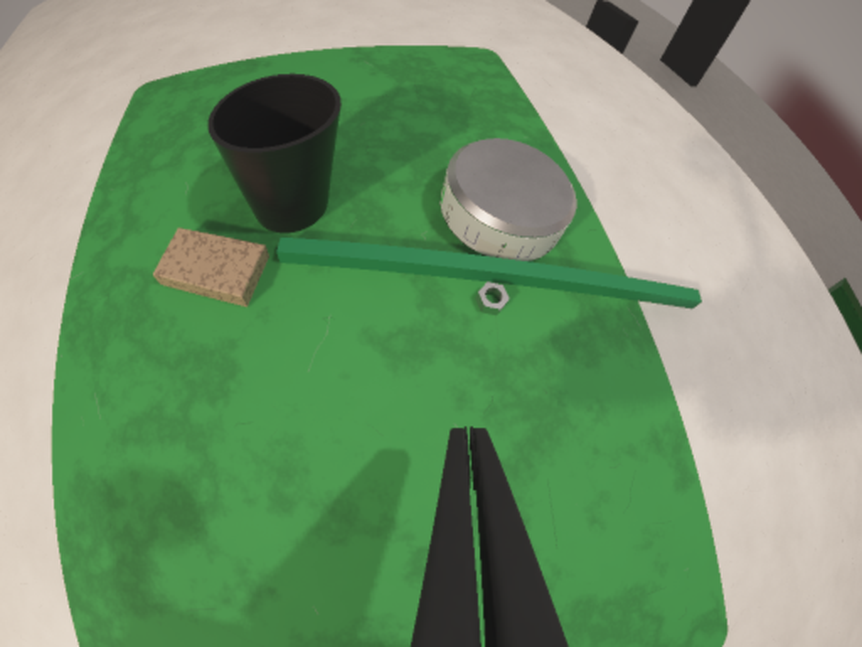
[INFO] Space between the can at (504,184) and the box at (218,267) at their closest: 111 mm
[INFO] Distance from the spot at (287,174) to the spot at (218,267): 68 mm
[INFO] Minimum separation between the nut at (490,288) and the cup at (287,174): 107 mm
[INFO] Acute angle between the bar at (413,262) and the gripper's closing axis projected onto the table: 1°
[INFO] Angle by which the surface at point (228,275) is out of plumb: 90°
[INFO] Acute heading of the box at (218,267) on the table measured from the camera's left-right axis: 11°
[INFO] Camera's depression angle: 64°
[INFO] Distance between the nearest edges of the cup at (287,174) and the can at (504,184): 69 mm
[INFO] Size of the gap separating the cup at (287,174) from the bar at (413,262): 10 mm
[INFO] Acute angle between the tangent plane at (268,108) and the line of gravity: 8°
